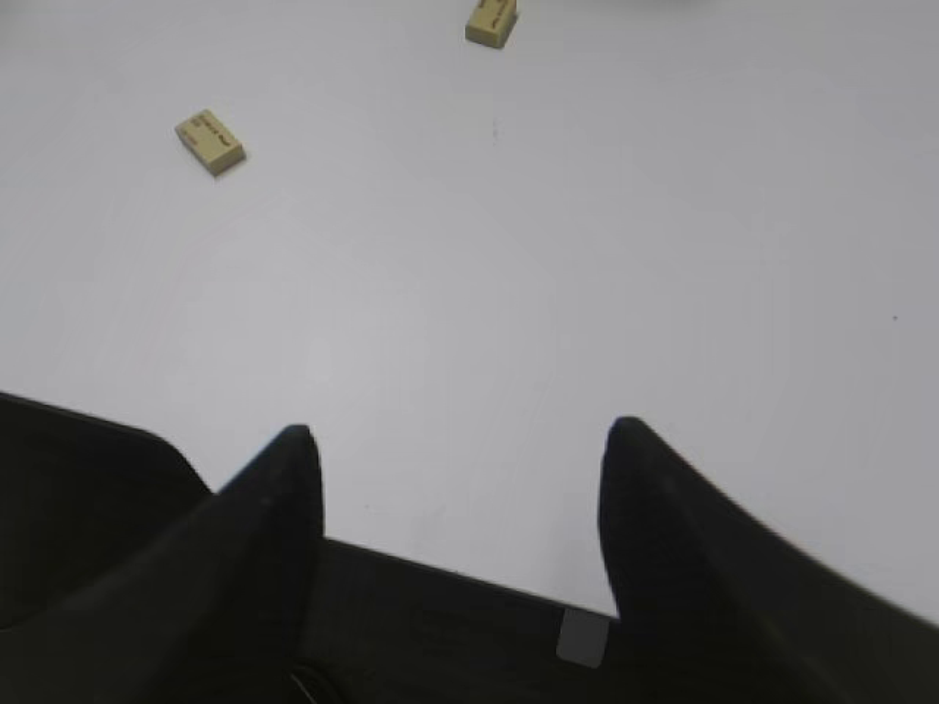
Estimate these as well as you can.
The camera depth at the eraser near (207, 138) is 37.9 cm.
The lateral and vertical move bringing the gripper in line with the eraser near (207, 138) is 12.9 cm left and 0.6 cm up.
